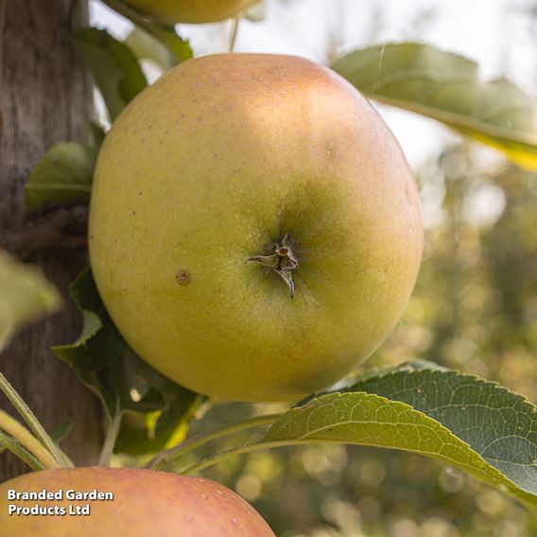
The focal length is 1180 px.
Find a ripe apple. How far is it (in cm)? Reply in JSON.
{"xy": [253, 227], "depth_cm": 26.0}
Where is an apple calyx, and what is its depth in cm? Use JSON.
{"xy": [280, 261], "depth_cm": 26.5}
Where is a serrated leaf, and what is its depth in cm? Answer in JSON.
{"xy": [470, 415], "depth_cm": 27.8}
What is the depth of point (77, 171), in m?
0.312
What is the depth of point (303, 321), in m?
0.266
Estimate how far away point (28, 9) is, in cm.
32.6
